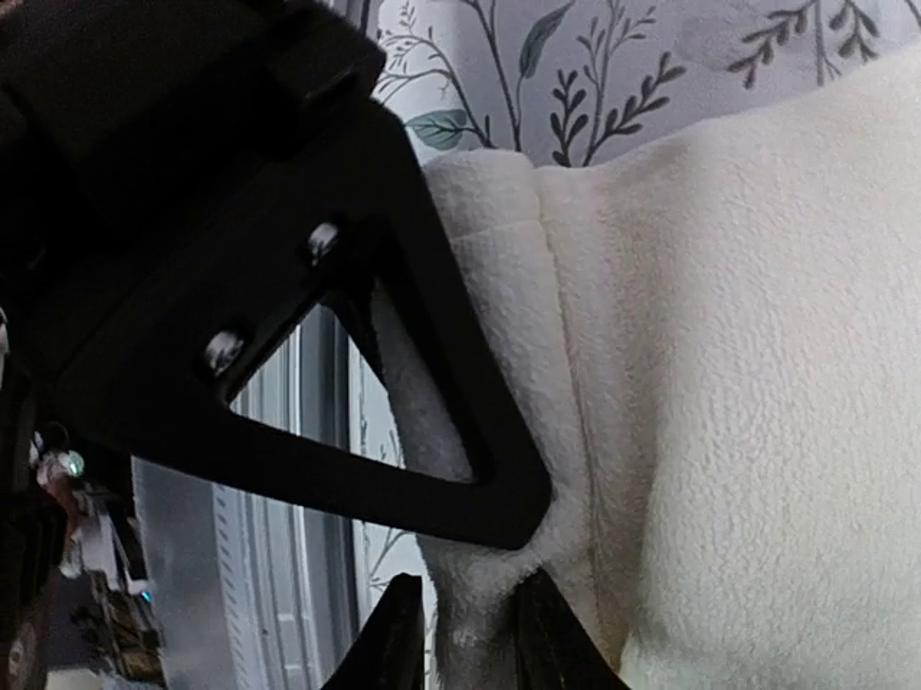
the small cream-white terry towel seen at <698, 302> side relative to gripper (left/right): right
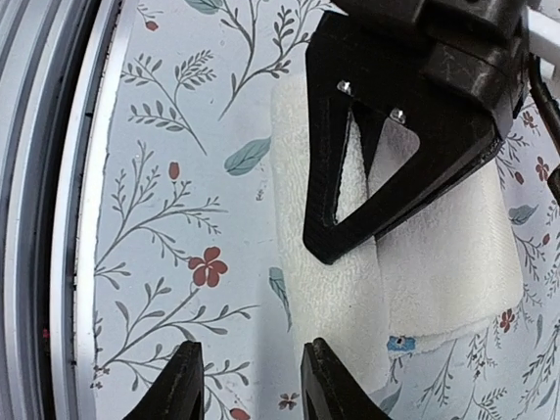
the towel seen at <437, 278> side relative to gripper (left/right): right
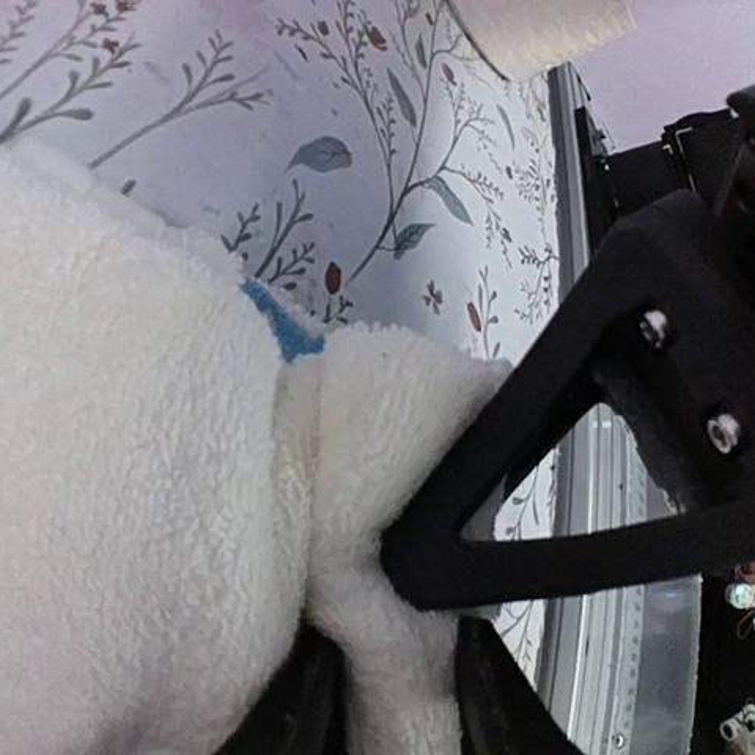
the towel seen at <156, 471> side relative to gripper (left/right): left
